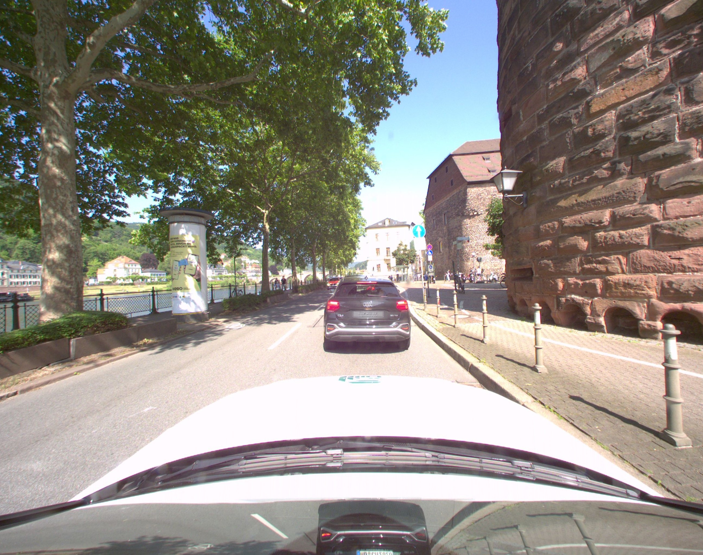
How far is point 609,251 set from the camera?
16.2 ft

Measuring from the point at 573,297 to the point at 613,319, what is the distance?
2.42ft

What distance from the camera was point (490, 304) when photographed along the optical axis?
10.0 meters

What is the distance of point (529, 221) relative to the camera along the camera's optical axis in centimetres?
646

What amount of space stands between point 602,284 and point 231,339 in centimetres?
848

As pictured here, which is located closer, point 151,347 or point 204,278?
point 151,347

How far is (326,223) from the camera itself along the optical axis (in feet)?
97.3

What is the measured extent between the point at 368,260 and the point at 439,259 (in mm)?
23660

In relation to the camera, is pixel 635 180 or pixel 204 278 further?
pixel 204 278

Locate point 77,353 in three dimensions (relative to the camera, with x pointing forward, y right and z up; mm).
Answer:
(5380, -5713, -1564)

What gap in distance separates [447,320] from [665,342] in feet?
12.8

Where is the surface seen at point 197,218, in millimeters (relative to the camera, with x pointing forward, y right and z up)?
(10210, -6186, 2190)

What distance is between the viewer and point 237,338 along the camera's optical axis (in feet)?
23.0

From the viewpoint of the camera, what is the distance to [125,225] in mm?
13159

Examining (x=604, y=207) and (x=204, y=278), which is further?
(x=204, y=278)

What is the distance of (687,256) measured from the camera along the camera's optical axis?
13.7 ft

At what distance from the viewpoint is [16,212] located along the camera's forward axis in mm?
10835

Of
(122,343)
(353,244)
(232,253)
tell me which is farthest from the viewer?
(353,244)

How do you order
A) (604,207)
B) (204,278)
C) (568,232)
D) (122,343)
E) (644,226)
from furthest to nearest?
(204,278) > (122,343) > (568,232) > (604,207) > (644,226)

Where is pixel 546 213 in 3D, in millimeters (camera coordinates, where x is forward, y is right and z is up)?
(5953, 4305, 1394)

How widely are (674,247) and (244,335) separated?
9.15 meters

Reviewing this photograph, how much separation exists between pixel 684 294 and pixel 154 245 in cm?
2531

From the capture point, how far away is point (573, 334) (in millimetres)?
5051
